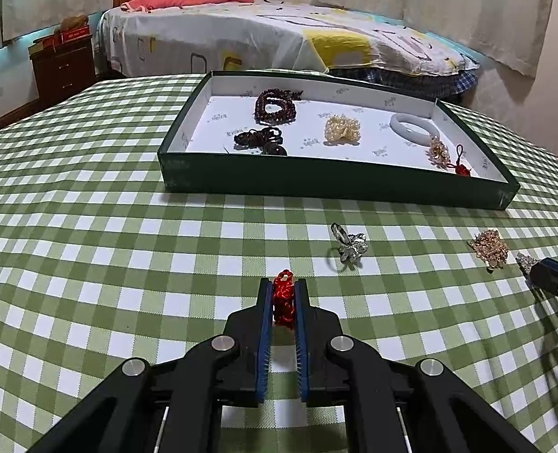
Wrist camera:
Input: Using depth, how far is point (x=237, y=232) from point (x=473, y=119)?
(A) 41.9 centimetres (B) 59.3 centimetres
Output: (B)
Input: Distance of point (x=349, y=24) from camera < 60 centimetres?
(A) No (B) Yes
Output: (A)
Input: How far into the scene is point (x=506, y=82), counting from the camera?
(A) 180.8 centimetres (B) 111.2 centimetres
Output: (B)
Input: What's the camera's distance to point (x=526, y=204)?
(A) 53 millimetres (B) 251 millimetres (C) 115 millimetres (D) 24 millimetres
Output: (B)
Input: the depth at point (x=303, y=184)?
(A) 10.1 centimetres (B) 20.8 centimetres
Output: (B)
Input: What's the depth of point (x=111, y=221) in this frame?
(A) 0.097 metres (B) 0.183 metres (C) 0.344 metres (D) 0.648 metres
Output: (B)
